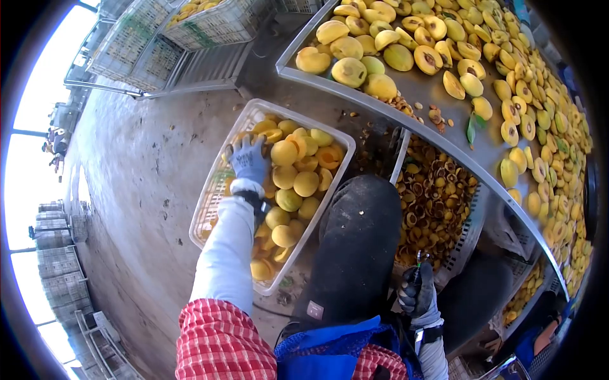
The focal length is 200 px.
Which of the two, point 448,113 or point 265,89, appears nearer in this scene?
point 448,113

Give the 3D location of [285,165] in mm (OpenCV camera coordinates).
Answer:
(-42, -79, 483)

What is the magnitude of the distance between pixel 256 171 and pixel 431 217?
0.538 meters

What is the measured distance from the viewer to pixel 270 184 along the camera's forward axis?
0.554 m

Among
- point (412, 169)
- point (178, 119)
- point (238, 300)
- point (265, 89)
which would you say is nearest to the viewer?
point (238, 300)

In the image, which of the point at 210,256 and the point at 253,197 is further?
the point at 253,197

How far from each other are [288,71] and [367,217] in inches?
12.58

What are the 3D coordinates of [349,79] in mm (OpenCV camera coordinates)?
(87, -221, 310)

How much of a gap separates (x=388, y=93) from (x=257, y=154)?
32.1cm

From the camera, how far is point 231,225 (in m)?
0.356

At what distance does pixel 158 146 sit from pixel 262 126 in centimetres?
92.9

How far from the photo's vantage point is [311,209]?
0.541 meters

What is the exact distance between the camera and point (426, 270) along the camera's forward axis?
0.303 m

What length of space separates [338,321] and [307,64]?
20.24 inches

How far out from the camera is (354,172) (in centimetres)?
74.9

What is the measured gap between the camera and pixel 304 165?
0.512 metres

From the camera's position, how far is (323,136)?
0.523 meters

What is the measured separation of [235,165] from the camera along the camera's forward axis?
0.456 metres

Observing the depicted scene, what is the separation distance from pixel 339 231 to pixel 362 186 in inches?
3.56

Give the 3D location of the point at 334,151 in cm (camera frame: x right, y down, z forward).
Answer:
(9.3, -13.2, 55.2)

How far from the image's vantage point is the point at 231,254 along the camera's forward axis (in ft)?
1.051

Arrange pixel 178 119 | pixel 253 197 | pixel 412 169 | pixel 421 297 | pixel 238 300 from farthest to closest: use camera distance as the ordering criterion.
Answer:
pixel 178 119 → pixel 412 169 → pixel 253 197 → pixel 421 297 → pixel 238 300

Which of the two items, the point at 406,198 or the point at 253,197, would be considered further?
the point at 406,198
